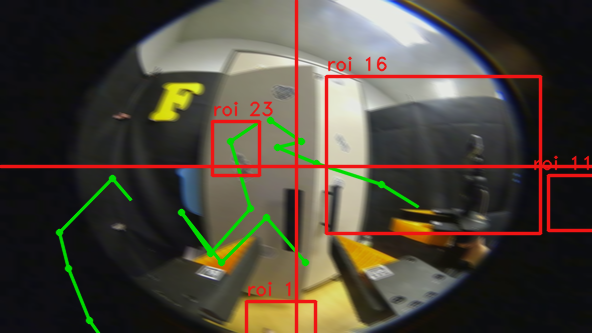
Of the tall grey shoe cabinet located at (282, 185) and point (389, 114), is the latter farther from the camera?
yep
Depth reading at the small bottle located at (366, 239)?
73.9 cm
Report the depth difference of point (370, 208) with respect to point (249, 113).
89.3 cm
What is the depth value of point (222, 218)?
30.9 cm
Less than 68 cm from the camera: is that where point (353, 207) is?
yep
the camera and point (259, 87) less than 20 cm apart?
nope
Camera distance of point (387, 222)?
101.7 cm
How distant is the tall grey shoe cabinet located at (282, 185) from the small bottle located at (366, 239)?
77.4 cm
